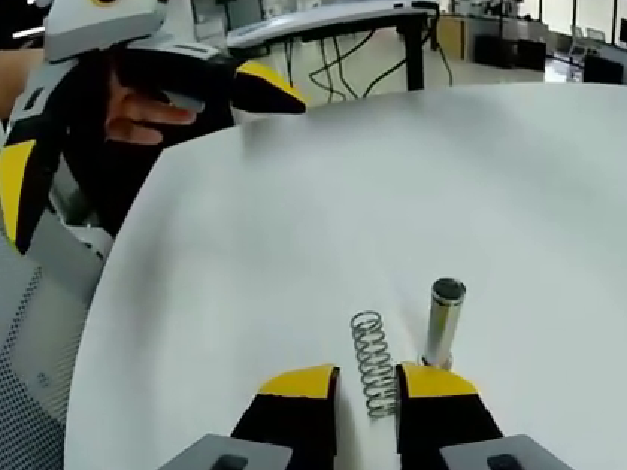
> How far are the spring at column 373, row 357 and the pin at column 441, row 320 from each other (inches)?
2.1 inches.
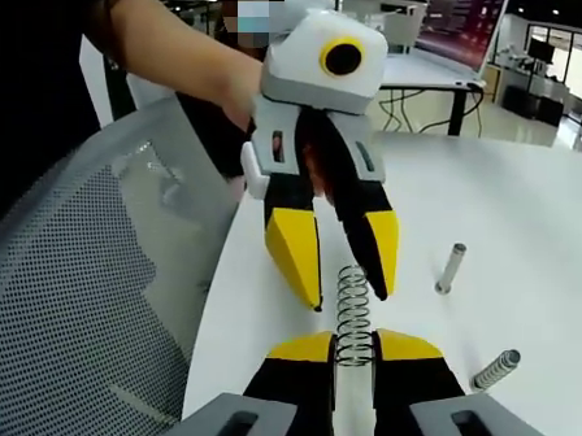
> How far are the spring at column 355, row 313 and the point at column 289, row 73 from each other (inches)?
5.5 inches.
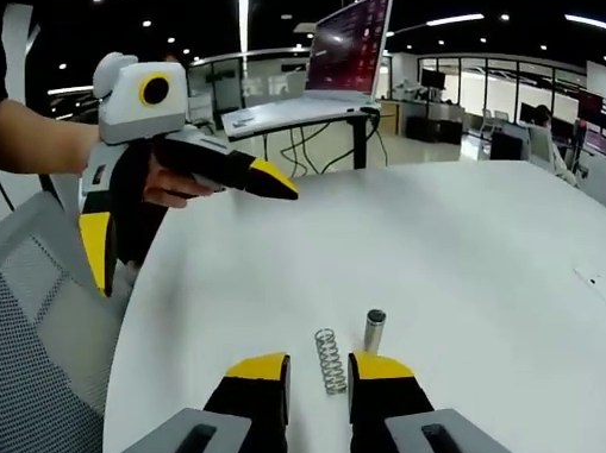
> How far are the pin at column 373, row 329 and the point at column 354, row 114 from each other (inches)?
13.8 inches.
